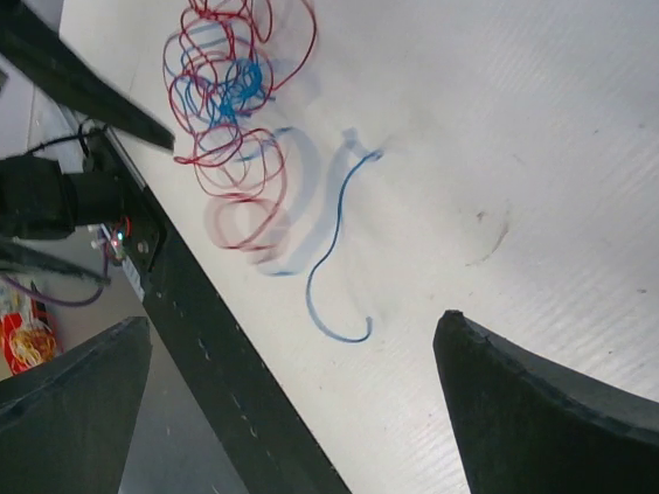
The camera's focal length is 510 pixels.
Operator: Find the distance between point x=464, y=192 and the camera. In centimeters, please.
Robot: 29.8 centimeters.
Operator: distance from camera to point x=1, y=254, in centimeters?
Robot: 18.4 centimeters.
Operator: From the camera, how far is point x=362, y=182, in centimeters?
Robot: 34.6 centimeters.
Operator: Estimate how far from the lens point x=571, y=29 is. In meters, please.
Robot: 0.252 meters.
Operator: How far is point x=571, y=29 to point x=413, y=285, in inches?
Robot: 6.4 inches.
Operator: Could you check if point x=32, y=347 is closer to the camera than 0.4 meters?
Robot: No.
